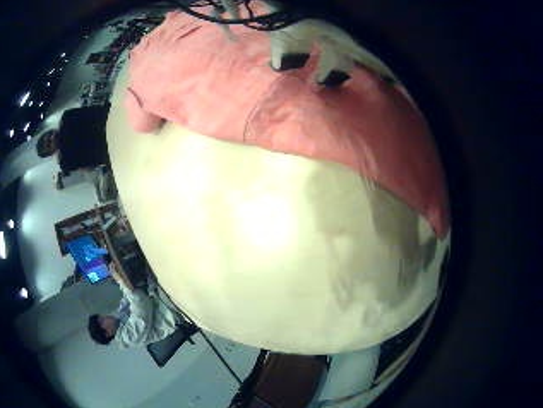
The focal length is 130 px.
Please tell me whether the spot at pixel (194, 143) or the spot at pixel (132, 220) is farther from the camera. spot at pixel (132, 220)
The spot at pixel (242, 312) is how far from the camera in millimeters? No need to be exact. Leave out the unit. 130
Camera distance of the spot at pixel (155, 126) in millimeters? No need to be exact. Leave out the unit. 97
Please tell me the depth of the spot at pixel (218, 256) as seen from the camera. Report lengths in millimeters. No need to be exact. Leave out the unit. 121
How far away from the viewer does the spot at pixel (237, 112) sit in millimeters? No need to be exact. Leave out the unit. 75
Find the depth of the spot at pixel (290, 244). Report lengths in millimeters. No need to be exact. Leave out the unit. 98
